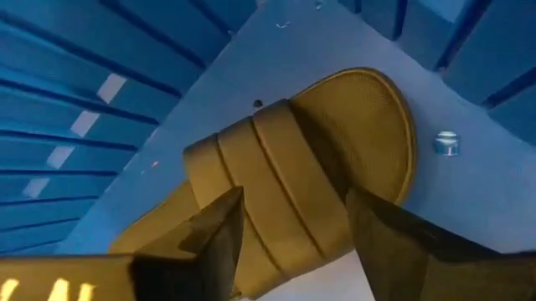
### I need the approach-axis distance from the fingertips to the strap located at x=276, y=192. Answer in cm.
3.0 centimeters

### Give me the side offset to the strap located at x=276, y=192, measured from the fingertips. Answer in cm.
0.8 centimeters left

